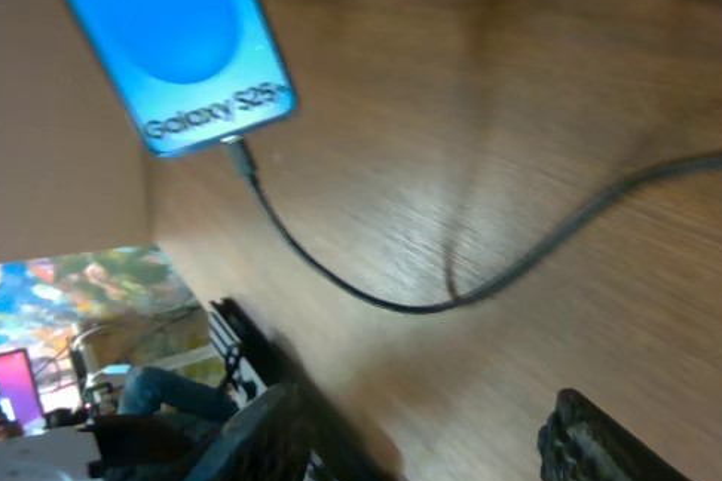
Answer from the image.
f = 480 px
**Question:** What's the approach-axis offset to the phone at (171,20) from the fingertips, in inches?
**Answer:** Approx. 6.1 in.

**Question:** If I wanted my jaws lined up with the phone, how far would I slide sideways, in inches?
**Answer:** 4.4 in left.

**Question:** Find the gripper-frame vertical offset from the pointing axis to the phone. Report lengths in inches.
**Answer:** 2.7 in up.

